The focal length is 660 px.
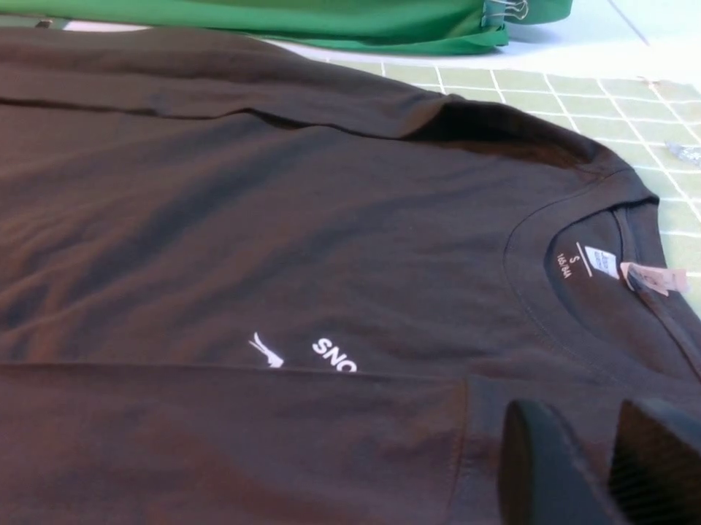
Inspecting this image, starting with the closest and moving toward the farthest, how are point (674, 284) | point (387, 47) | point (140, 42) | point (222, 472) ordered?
point (222, 472), point (674, 284), point (140, 42), point (387, 47)

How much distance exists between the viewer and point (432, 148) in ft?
1.544

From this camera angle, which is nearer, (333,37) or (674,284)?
(674,284)

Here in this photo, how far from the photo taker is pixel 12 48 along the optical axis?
501 millimetres

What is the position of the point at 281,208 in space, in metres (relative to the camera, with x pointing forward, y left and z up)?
(0.396, 0.041, 0.033)

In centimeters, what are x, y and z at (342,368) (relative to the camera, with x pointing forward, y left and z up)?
(29.9, 0.3, -4.8)

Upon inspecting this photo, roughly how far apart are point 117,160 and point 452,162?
0.221 m

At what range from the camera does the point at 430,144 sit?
476mm

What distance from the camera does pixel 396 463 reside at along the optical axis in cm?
26.2

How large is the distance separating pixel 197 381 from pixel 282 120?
0.251 meters

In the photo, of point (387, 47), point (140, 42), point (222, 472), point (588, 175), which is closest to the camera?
point (222, 472)

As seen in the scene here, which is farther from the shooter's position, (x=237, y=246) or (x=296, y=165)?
(x=296, y=165)

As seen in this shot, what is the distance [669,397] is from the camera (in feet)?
0.987

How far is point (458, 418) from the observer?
0.930 feet

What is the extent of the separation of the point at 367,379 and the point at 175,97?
0.298 metres

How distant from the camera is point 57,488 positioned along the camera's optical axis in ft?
0.786

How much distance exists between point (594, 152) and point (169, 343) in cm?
33.0

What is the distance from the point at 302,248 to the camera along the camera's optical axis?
0.368 m

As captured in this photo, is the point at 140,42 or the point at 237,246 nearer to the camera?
the point at 237,246

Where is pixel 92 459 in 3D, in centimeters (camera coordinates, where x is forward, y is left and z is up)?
(25.1, 9.8, -7.5)

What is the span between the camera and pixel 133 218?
37.2cm

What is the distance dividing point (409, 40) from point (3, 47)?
0.332 metres

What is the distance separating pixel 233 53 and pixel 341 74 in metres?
0.087
